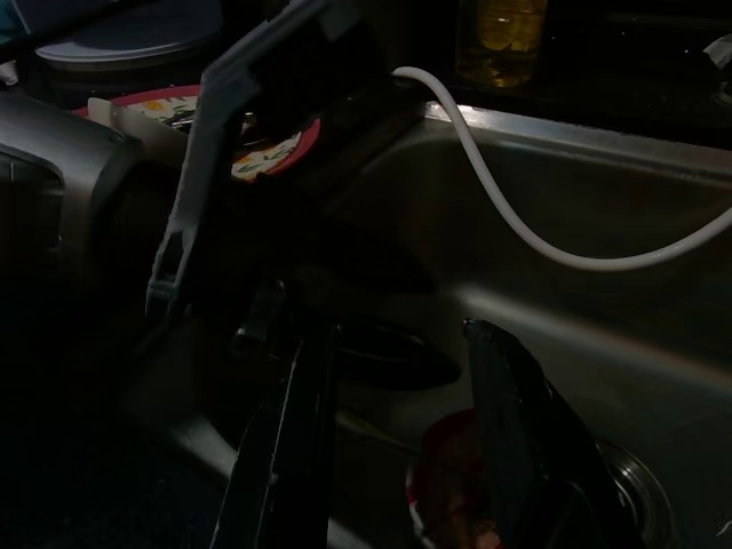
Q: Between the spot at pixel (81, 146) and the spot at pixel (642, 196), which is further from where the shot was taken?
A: The spot at pixel (642, 196).
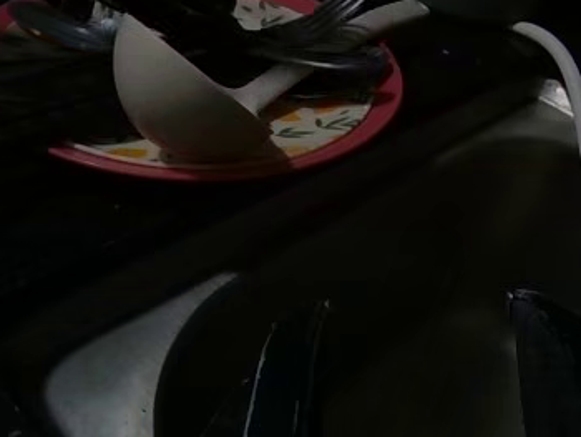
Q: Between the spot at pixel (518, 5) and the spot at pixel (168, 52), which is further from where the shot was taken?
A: The spot at pixel (518, 5).
